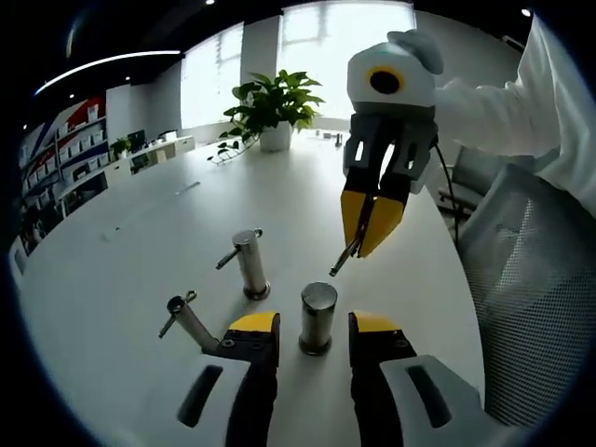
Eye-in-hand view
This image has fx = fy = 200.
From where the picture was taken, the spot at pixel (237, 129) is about 0.640 metres away.
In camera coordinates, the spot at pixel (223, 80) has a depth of 2.367 metres.
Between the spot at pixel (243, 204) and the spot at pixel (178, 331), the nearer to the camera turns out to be the spot at pixel (178, 331).
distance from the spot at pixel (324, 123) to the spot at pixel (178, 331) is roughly 2.504 metres
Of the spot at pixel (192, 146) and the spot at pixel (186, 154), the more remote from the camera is the spot at pixel (192, 146).
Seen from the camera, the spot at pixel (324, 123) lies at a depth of 2.199 metres.
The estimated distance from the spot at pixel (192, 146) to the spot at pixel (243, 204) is 3.099 metres.
